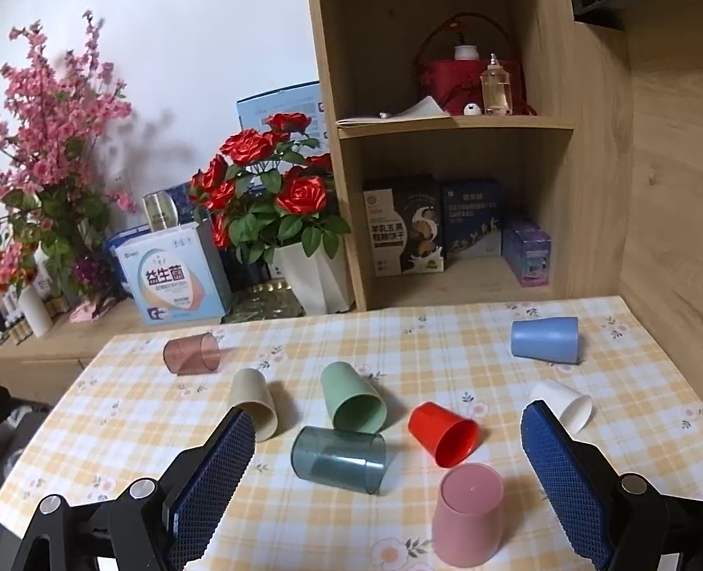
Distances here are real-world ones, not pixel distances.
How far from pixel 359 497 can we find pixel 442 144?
82.8 cm

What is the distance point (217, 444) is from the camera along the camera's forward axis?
91mm

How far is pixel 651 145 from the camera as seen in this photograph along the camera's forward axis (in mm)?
442

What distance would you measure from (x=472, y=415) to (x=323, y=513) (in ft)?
0.75

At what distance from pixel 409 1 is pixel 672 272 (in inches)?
32.71

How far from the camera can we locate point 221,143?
3.180ft

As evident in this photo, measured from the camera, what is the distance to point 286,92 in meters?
0.81

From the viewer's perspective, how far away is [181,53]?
848 mm

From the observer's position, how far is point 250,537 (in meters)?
0.33

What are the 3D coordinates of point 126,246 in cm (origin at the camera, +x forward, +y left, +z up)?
(82.2, 58.0, 11.0)

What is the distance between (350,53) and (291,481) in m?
0.91

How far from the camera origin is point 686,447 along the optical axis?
0.947 feet

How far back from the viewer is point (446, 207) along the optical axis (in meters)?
0.89

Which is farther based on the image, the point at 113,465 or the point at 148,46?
the point at 148,46

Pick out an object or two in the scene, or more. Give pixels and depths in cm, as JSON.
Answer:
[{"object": "pink cup", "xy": [470, 515], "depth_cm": 23.0}, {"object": "yellow checked cloth", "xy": [331, 564], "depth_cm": 29.4}, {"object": "printed box", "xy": [176, 283], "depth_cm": 85.1}]

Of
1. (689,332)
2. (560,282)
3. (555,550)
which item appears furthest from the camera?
(560,282)

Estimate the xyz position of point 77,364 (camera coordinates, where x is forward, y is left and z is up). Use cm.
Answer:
(89.2, 85.3, -21.9)

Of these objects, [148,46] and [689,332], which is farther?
[148,46]
